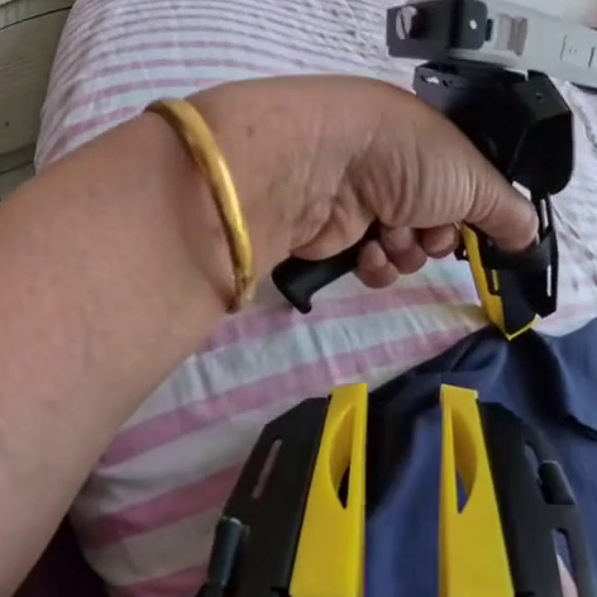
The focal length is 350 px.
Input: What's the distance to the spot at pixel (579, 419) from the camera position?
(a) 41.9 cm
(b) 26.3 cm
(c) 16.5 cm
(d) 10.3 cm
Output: b
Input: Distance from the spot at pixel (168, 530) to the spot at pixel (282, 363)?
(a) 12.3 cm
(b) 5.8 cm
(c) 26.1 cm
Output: a
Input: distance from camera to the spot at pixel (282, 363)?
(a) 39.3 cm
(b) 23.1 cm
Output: b
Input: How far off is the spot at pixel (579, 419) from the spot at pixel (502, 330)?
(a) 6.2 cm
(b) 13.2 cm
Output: b
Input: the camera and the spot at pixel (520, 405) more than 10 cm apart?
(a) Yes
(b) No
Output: a
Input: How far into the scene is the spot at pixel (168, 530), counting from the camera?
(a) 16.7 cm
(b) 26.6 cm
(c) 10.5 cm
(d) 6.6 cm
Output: a
